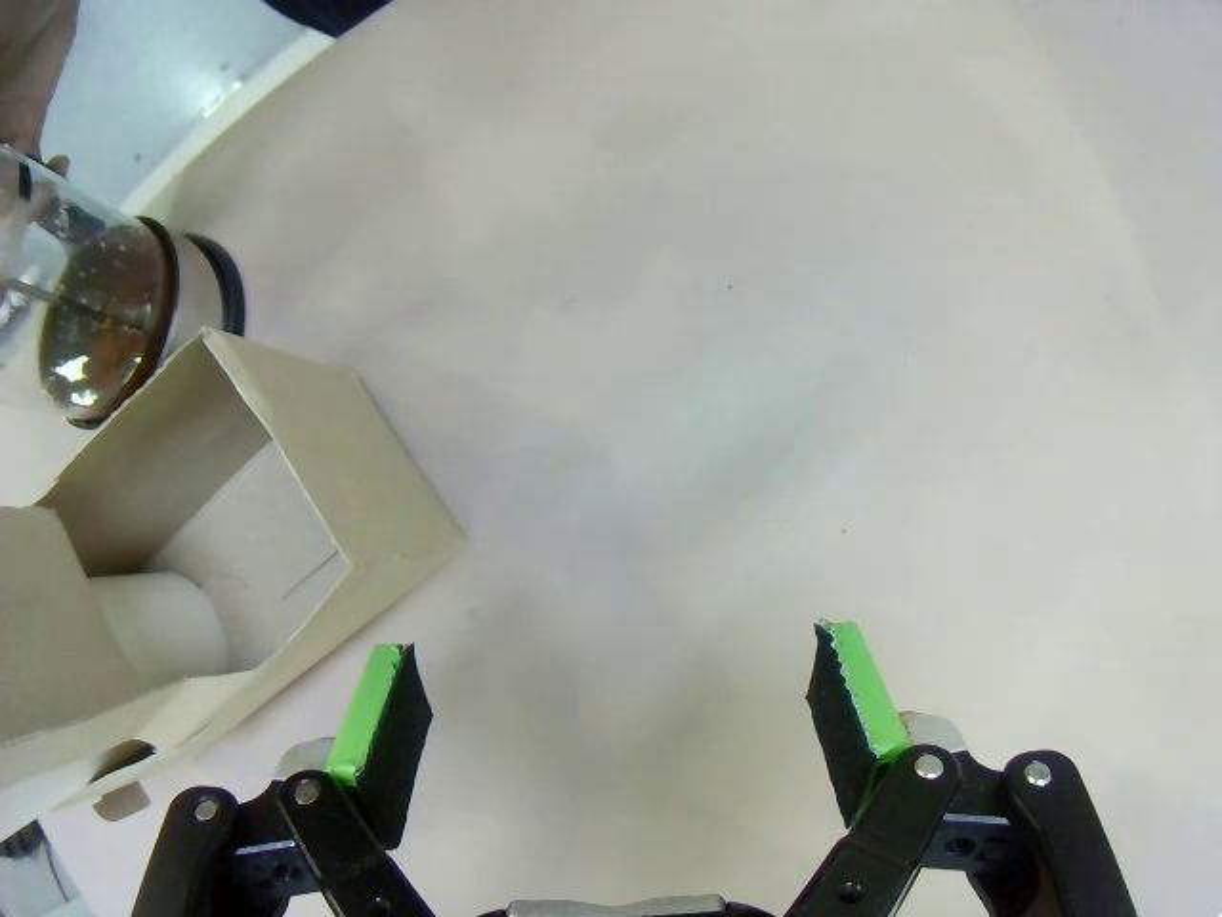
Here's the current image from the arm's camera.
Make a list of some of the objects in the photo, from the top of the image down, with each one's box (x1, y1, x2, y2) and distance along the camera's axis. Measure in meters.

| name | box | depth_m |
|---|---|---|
| open cardboard box | [0, 331, 462, 837] | 0.264 |
| white cylinder | [90, 573, 229, 688] | 0.230 |

